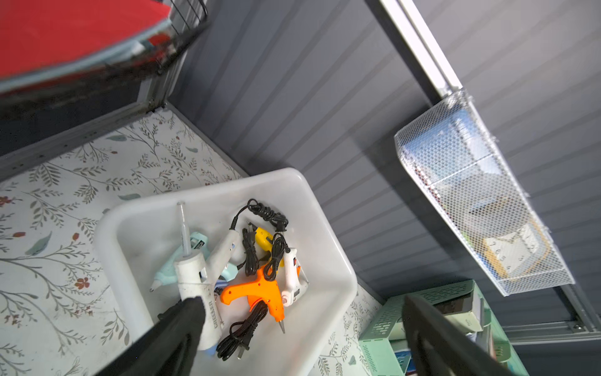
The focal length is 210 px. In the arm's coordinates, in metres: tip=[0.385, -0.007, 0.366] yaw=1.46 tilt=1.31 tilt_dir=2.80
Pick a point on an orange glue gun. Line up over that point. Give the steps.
Orange glue gun: pixel (261, 289)
Going straight down, the gripper lands at: (132, 368)
Error right in the image ~ 0.157 m
Error up in the image ~ 0.122 m
Image right, in the arm's axes = (cos(yaw), sin(yaw)) = (cos(1.46), sin(1.46)) = (0.111, 0.994)
Image up, in the arm's axes = (-sin(yaw), cos(yaw)) = (-0.994, 0.111)
Move = error right * image right + error up * image up = 0.157 * (0.111, 0.994) + 0.122 * (-0.994, 0.111) = (-0.104, 0.170) m
Goal = tip + move = (0.385, -0.007) + (-0.104, 0.170) = (0.281, 0.163) m
Length of the move = sqrt((-0.104)**2 + 0.170**2) = 0.199 m
Lined up to begin with (within 0.02 m)? 0.199 >= 0.02, so no
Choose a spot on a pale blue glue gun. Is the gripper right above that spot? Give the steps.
Pale blue glue gun: pixel (166, 277)
Going straight down, the gripper lands at: (132, 368)
Error right in the image ~ -0.010 m (measured parallel to the ground, though from here the point appears right of the landing spot)
Error up in the image ~ 0.101 m
Image right, in the arm's axes = (cos(yaw), sin(yaw)) = (cos(1.46), sin(1.46)) = (0.111, 0.994)
Image up, in the arm's axes = (-sin(yaw), cos(yaw)) = (-0.994, 0.111)
Move = error right * image right + error up * image up = -0.010 * (0.111, 0.994) + 0.101 * (-0.994, 0.111) = (-0.102, 0.001) m
Goal = tip + move = (0.385, -0.007) + (-0.102, 0.001) = (0.283, -0.006) m
Length of the move = sqrt((-0.102)**2 + 0.001**2) = 0.102 m
Lined up (within 0.02 m)? 0.102 >= 0.02, so no
